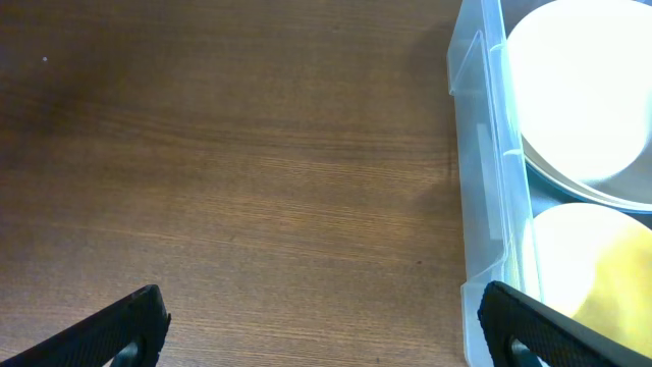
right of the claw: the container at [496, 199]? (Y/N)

Y

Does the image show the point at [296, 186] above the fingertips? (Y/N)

Y.

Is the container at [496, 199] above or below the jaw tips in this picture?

Above.

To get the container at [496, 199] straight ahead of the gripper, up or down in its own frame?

Down.

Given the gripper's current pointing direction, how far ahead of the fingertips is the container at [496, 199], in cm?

Roughly 11.3 centimetres.

